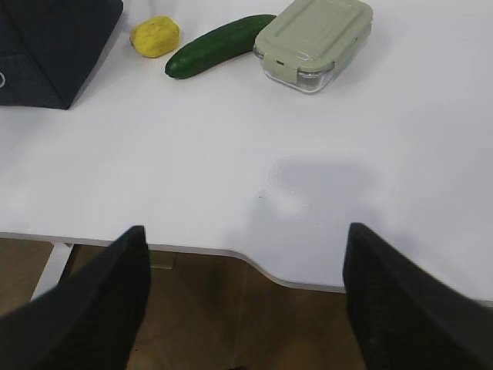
Operator: What's the distance from my viewpoint to the lemon? Give it in m. No need to be exact.
Robot: around 0.51 m
Operator: What is the Euclidean distance between the lunch box near (313, 42) and the cucumber near (219, 45)? Give it in m. No need to be exact.
Robot: around 0.13 m
Operator: What is the longest dimension of the lemon? Give it in m. No need to be exact.
Robot: around 0.07 m
